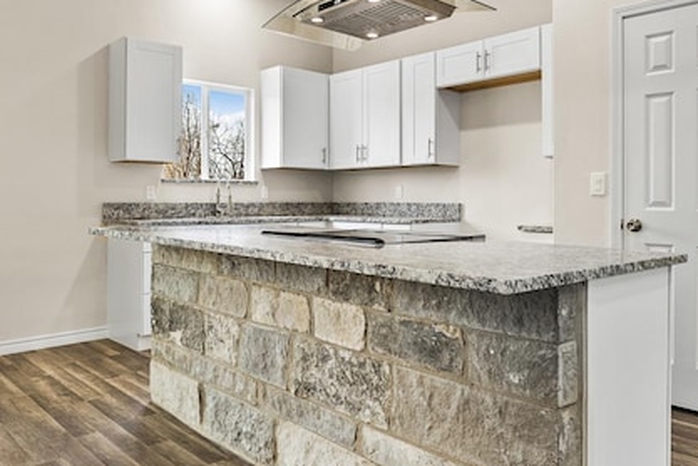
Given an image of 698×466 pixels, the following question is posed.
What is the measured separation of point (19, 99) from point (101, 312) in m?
1.62

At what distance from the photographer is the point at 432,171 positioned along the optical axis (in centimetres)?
512

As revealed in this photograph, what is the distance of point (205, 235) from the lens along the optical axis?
240 cm

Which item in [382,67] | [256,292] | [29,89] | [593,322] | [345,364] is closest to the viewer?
[593,322]

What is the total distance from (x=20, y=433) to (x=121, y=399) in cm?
52

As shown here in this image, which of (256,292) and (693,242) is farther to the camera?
(693,242)

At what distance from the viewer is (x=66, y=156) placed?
4.32 m

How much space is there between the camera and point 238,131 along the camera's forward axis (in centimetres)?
542

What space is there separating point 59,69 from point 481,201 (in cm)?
327

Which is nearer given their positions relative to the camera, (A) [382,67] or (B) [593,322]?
(B) [593,322]

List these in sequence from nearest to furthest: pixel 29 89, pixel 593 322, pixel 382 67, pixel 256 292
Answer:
pixel 593 322 < pixel 256 292 < pixel 29 89 < pixel 382 67

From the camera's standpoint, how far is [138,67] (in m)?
4.38

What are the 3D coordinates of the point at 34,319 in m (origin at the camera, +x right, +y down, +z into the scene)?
(-2.20, 0.60, 4.23)

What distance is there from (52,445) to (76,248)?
2141 millimetres

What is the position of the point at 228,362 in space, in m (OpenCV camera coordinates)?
(-0.49, 0.53, 2.47)

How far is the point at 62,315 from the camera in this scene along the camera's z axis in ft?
14.3

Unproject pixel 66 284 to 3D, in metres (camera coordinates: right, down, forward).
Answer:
(-2.05, 0.37, 4.37)

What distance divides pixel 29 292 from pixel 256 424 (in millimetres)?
2663

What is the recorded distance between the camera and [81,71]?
4.38 m

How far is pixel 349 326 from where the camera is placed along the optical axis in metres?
1.90

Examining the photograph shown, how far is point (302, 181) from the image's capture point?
19.1ft

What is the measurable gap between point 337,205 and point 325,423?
418 centimetres

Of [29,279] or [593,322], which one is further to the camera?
[29,279]
